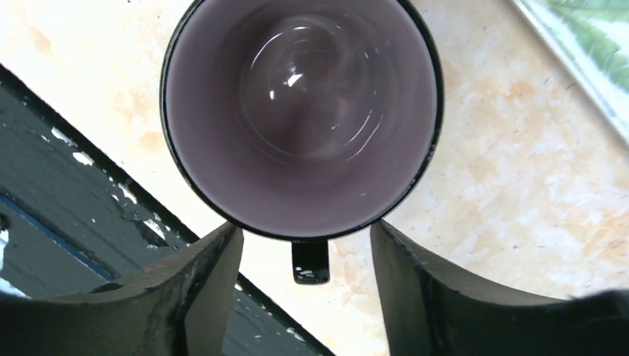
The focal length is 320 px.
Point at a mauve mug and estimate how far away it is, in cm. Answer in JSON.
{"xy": [302, 89], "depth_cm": 17.1}
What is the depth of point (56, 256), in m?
0.21
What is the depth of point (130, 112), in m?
0.18
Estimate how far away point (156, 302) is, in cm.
7.0
